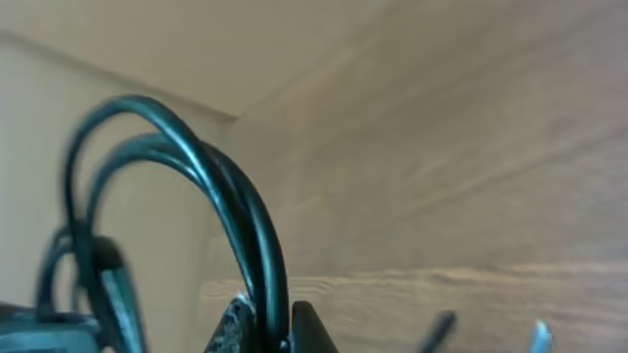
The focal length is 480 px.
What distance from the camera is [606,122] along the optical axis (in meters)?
0.39

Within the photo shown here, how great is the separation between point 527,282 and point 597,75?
180 millimetres

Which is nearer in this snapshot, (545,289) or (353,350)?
(545,289)

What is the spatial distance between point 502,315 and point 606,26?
25.7 cm

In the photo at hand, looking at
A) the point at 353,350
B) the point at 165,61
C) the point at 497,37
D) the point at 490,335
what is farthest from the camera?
the point at 165,61

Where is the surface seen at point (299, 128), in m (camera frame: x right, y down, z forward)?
(-0.026, -0.084, 0.844)

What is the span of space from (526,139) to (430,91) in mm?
153

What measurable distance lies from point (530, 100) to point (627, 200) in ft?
0.42

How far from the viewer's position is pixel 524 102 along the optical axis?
45.8 centimetres

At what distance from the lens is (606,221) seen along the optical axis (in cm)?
37.2

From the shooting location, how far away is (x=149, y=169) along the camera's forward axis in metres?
1.06

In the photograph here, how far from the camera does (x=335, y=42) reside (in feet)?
2.59

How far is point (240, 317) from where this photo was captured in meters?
0.08

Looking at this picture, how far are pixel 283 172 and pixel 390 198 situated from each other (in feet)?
1.00

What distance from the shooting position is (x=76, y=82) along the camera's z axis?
3.261 feet

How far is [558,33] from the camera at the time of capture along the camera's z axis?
444 millimetres

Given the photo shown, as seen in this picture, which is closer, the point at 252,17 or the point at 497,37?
the point at 497,37

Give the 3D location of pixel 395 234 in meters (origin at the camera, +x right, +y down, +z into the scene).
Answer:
(0.092, 0.066, 0.568)

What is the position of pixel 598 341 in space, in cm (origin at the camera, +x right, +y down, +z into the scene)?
(20.0, 11.6, 35.8)

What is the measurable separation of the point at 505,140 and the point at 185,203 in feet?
2.60

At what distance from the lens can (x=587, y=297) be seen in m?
0.37

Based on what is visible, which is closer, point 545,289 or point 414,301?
point 545,289

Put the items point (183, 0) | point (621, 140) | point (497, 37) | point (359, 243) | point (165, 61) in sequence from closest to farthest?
point (621, 140)
point (497, 37)
point (359, 243)
point (183, 0)
point (165, 61)
